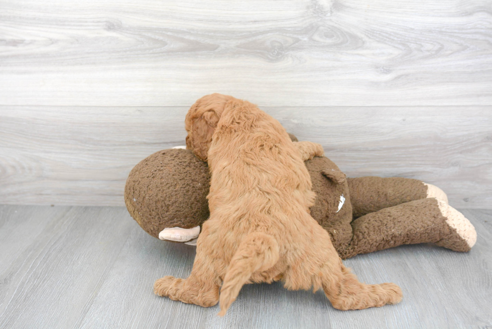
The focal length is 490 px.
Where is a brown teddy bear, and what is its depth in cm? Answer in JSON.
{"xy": [333, 208], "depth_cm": 78.7}
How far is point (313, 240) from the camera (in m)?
0.673
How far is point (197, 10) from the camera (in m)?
0.859
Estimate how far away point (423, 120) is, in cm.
90.2
